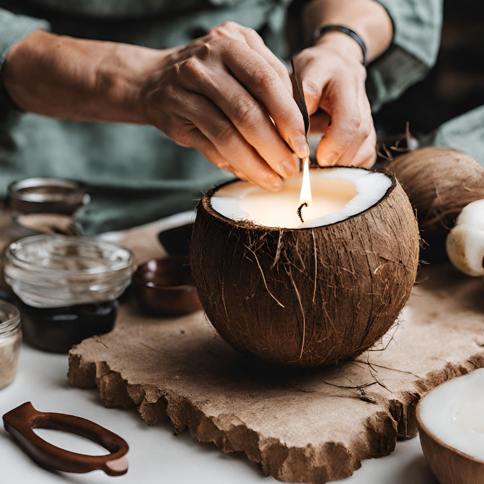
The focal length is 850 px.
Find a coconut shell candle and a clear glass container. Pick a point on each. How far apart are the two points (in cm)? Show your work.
Coconut shell candle: at (304, 264), depth ≈ 43.7 cm
Clear glass container: at (66, 287), depth ≈ 52.6 cm
Gap across the image ≈ 14.2 cm
Depth gap = 52.6 − 43.7 = 8.9 cm
Total distance = √(gap across the image² + depth gap²) = √(14.2² + 8.9²) = 16.8 cm
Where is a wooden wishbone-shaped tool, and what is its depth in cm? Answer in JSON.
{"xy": [58, 455], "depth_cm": 42.2}
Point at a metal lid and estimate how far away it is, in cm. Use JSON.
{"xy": [46, 195], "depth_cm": 69.6}
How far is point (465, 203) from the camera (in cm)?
54.3
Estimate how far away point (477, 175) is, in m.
0.541
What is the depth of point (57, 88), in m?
0.585
